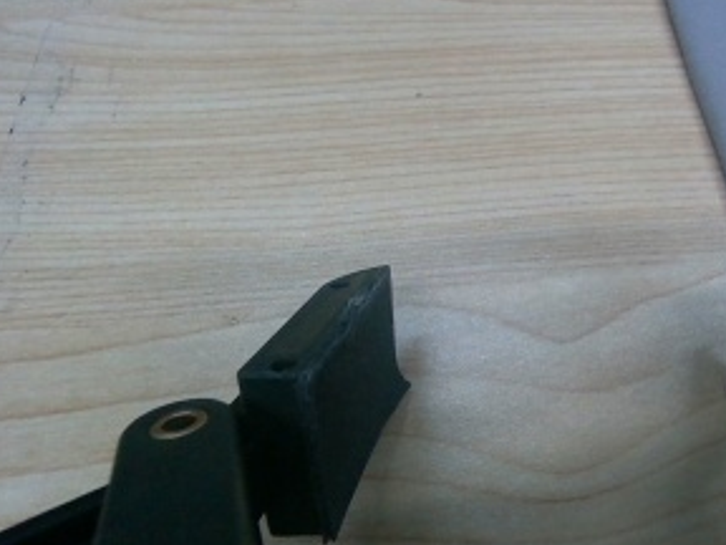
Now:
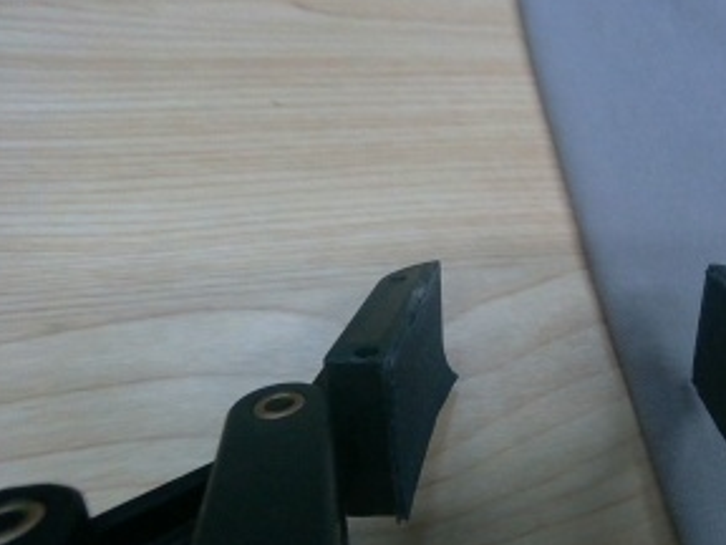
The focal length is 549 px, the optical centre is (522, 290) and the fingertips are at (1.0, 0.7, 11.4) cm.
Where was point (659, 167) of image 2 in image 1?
out of view
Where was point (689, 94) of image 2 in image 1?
out of view
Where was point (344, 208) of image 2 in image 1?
[493, 201]
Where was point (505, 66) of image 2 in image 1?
[650, 48]
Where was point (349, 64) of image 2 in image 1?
[488, 52]
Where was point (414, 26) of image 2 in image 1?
[552, 9]
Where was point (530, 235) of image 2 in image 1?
[688, 230]
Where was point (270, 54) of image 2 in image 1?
[411, 44]
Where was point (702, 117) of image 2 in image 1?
out of view
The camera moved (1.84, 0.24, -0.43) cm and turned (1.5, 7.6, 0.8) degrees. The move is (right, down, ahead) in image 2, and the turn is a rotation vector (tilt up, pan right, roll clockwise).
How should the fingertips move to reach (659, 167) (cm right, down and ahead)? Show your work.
Same point in image 1: out of view, so can't triangulate
Estimated depth ~ 14.3 cm
Right of the camera = (x - centre x) * depth / focal length = (659 - 522) * 14.3 / 549 = 3.6 cm
Down from the camera = (y - centre y) * depth / focal length = (167 - 290) * 14.3 / 549 = -3.2 cm
From the fingertips = (right, down, depth) - fingertips = (3.6, -3.2, 14.3) - (1.0, 0.7, 11.4) = (2.6, -3.9, 2.9) cm
Between the fingers? no
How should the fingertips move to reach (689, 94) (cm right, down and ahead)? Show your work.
Same point in image 1: out of view, so can't triangulate
Estimated depth ~ 15.8 cm
Right of the camera = (x - centre x) * depth / focal length = (689 - 522) * 15.8 / 549 = 4.8 cm
Down from the camera = (y - centre y) * depth / focal length = (94 - 290) * 15.8 / 549 = -5.6 cm
From the fingertips = (right, down, depth) - fingertips = (4.8, -5.6, 15.8) - (1.0, 0.7, 11.4) = (3.8, -6.3, 4.4) cm
Between the fingers? no
